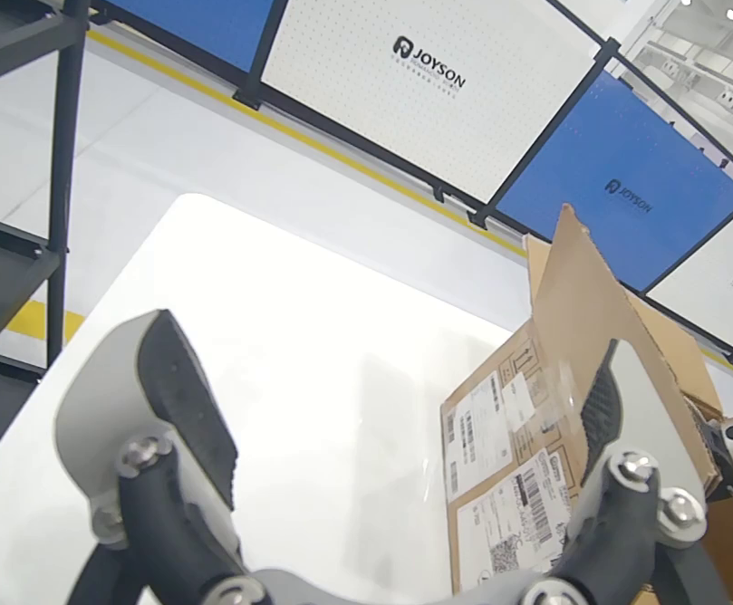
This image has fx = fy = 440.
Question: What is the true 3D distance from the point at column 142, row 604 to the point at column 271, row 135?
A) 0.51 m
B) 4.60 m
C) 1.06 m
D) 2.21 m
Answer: D)

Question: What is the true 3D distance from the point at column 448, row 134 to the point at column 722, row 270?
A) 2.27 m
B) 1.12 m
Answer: A)

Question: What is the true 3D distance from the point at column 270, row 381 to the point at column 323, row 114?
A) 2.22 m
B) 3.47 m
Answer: A)

